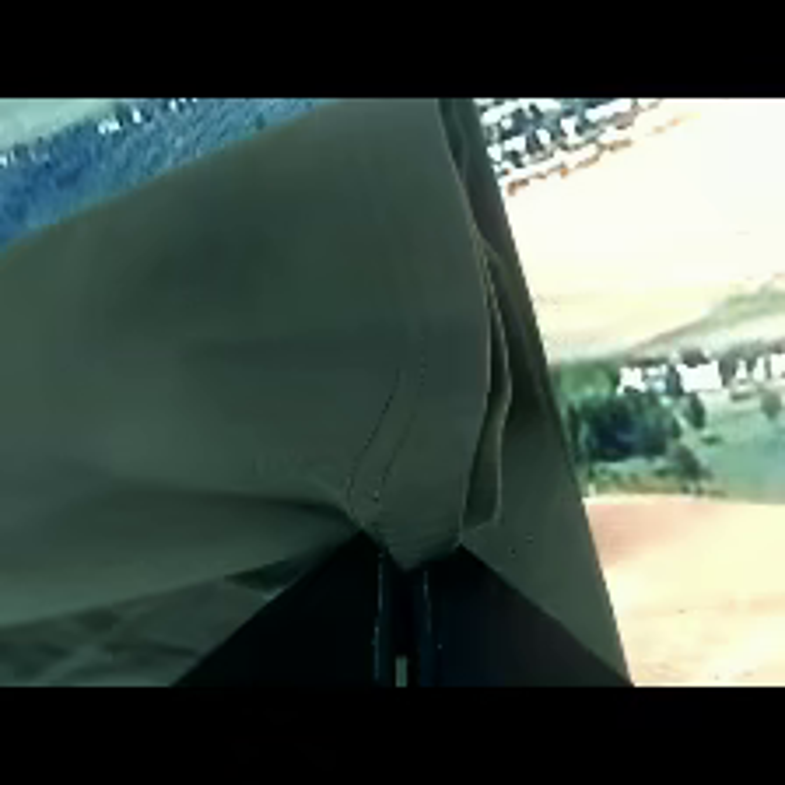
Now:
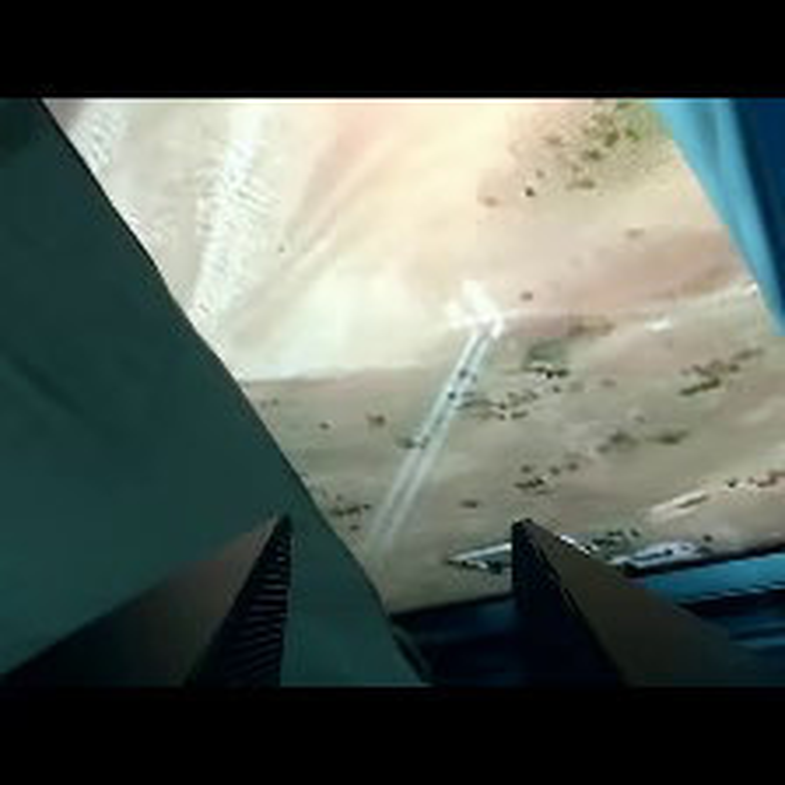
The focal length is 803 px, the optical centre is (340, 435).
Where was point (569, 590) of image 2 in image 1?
on the gripper
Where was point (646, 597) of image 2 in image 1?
on the gripper
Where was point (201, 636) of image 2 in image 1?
on the gripper
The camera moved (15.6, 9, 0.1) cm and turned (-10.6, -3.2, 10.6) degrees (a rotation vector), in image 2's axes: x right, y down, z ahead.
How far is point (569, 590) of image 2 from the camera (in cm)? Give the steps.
Same point in image 1: it moves with the camera, so can't triangulate
Depth by eye ≈ 13.6 cm
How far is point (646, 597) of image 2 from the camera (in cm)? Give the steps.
Same point in image 1: it moves with the camera, so can't triangulate
Depth by eye ≈ 13.1 cm
